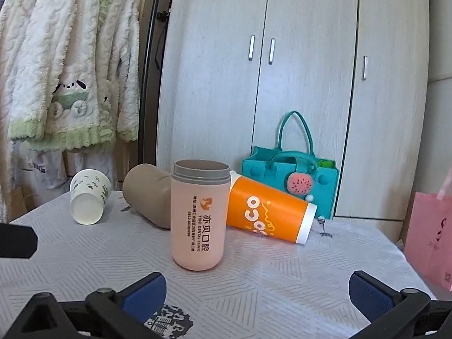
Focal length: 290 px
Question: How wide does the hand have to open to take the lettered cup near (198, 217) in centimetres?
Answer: 5.7 cm

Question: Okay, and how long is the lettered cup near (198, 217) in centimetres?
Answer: 11.9 cm

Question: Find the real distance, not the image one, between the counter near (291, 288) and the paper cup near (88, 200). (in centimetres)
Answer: 29.7 cm

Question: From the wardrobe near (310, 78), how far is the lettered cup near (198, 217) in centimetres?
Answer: 84.8 cm

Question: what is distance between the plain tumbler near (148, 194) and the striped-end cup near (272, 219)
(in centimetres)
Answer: 17.2 cm

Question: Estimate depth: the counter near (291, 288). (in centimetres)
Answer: 29.1 cm

